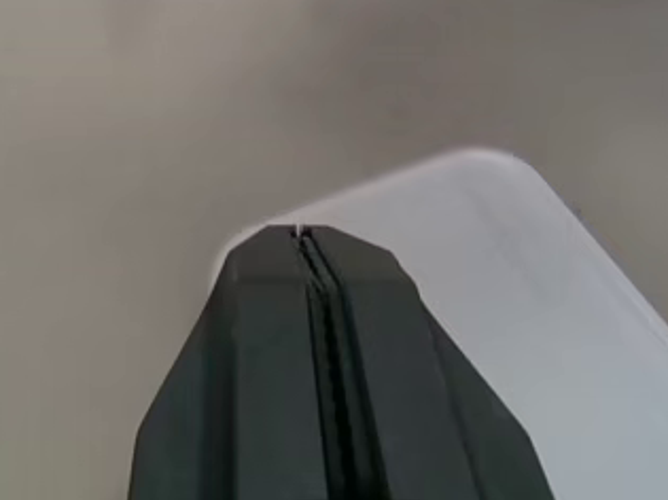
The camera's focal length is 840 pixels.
Of the two, the point at (259, 409) and the point at (319, 234), the farther is the point at (319, 234).
Going straight from the point at (340, 335) to the point at (321, 301) covers 0.2 in.
Looking through the camera, the point at (283, 301) is about 2.9 in away.
In the real scene, the point at (319, 234) and the point at (259, 409) are separated by 1.1 in, point to point.
Measured from the camera, the point at (321, 301) is 3.0 in away.
Relative to the camera, the point at (340, 335) sits at a depth of 2.8 in.
